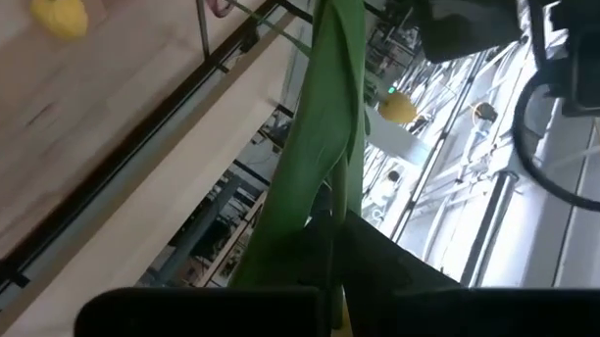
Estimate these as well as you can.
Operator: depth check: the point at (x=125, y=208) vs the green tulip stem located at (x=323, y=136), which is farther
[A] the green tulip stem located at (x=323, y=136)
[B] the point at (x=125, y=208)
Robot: [B]
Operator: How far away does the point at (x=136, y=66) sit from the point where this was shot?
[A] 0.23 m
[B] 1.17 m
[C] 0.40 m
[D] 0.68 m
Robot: [C]
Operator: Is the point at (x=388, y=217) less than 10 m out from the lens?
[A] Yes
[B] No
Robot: [A]
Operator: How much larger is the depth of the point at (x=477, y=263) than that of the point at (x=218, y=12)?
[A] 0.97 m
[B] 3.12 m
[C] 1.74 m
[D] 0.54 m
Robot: [B]
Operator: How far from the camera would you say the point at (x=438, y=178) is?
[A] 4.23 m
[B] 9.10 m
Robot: [A]
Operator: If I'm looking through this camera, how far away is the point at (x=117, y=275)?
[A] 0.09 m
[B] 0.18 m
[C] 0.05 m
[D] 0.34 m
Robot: [D]
